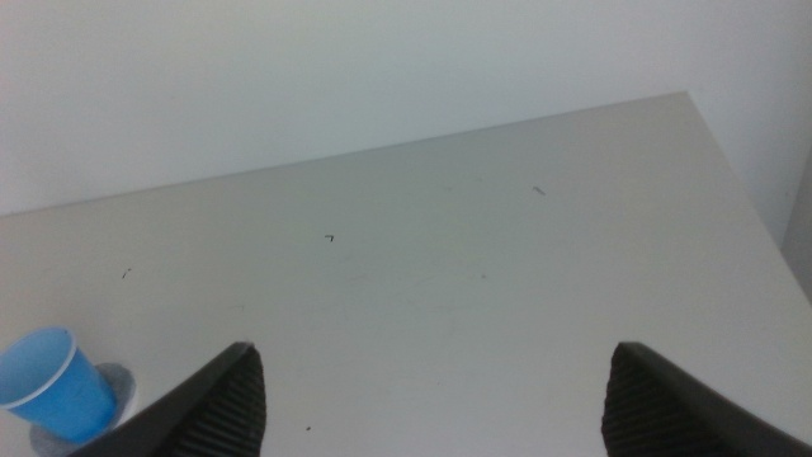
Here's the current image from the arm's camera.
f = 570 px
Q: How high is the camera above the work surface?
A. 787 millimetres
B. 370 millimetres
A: B.
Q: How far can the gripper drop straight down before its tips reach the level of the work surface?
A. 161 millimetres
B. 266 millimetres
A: B.
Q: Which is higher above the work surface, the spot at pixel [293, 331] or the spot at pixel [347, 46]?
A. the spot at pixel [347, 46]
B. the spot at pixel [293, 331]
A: A.
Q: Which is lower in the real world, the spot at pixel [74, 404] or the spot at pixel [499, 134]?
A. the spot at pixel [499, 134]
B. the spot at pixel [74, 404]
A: A.
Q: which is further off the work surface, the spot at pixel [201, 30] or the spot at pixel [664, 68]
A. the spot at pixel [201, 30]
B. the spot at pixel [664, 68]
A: A.
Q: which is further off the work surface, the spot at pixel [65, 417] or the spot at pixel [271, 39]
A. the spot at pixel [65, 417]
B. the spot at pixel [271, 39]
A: B.
